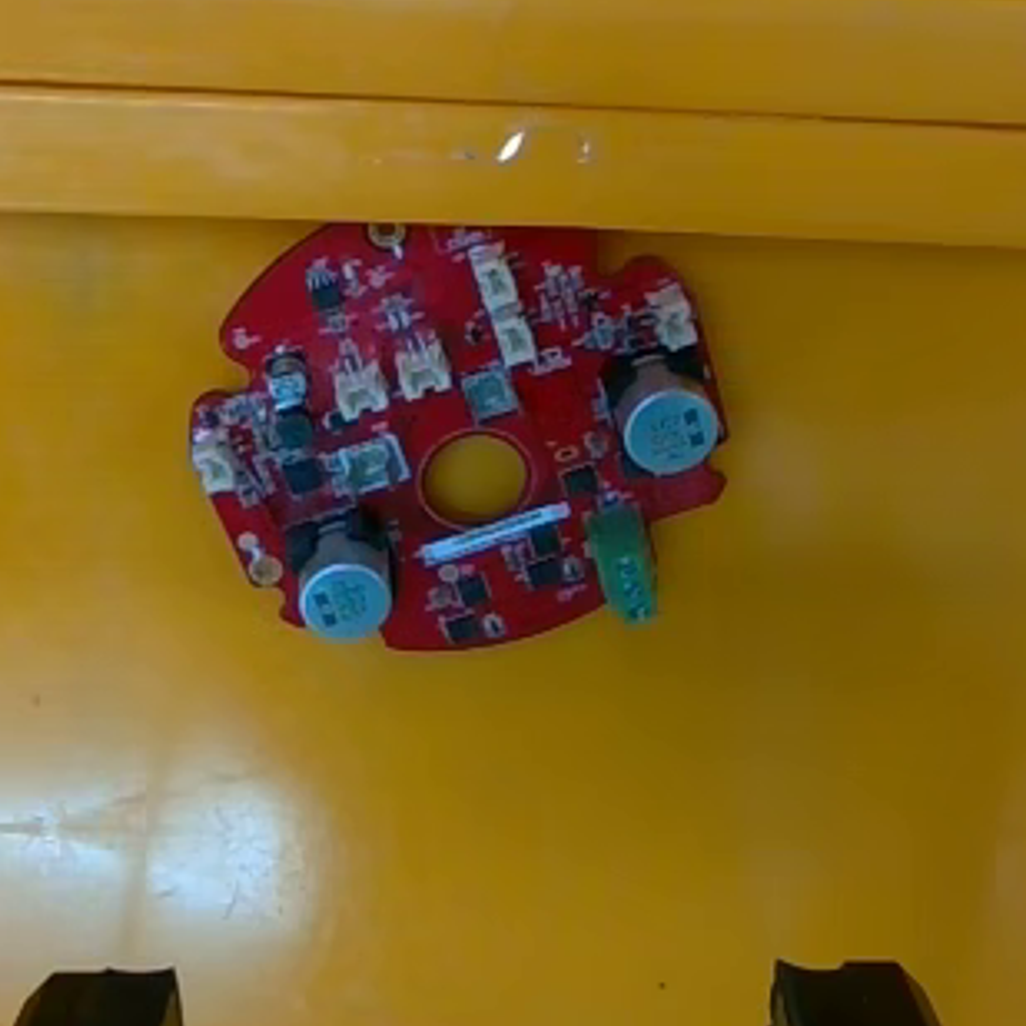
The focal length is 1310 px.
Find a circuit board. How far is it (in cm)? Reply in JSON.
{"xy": [353, 370], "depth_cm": 22.1}
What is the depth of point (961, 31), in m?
0.159
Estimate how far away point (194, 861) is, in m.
0.266
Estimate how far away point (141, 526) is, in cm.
24.1
